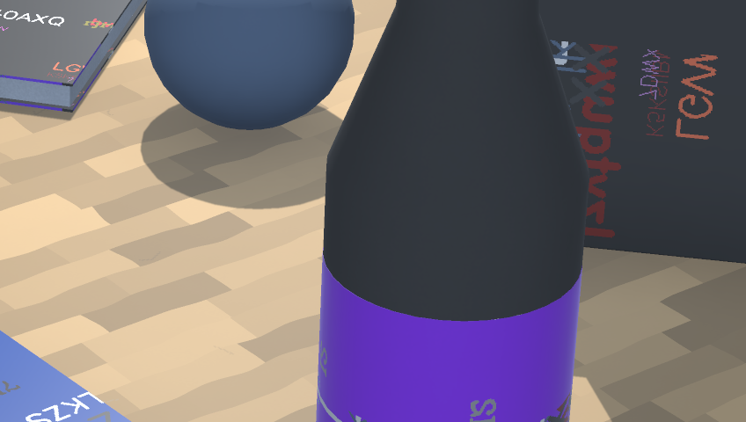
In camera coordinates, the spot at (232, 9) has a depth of 38.1 inches.
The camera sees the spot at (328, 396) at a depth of 27.9 inches.
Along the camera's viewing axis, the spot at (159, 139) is 39.5 inches out.
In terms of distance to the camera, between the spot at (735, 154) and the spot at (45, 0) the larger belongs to the spot at (45, 0).
